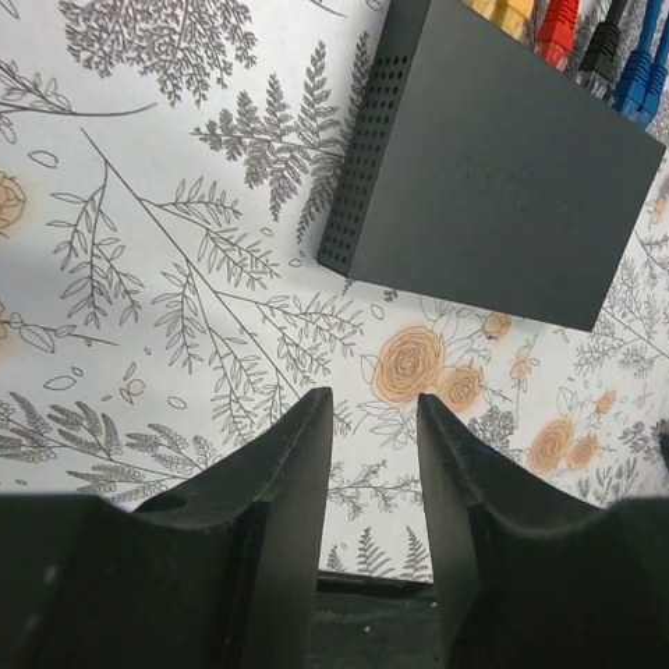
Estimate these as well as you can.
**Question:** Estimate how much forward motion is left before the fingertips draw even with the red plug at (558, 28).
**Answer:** 15.3 cm

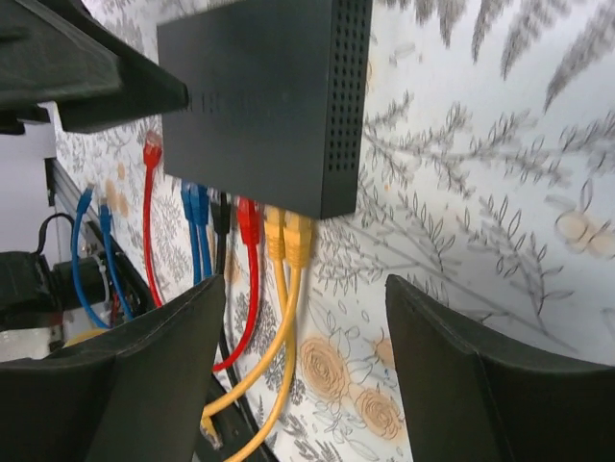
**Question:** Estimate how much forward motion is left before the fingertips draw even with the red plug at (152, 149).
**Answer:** 16.7 cm

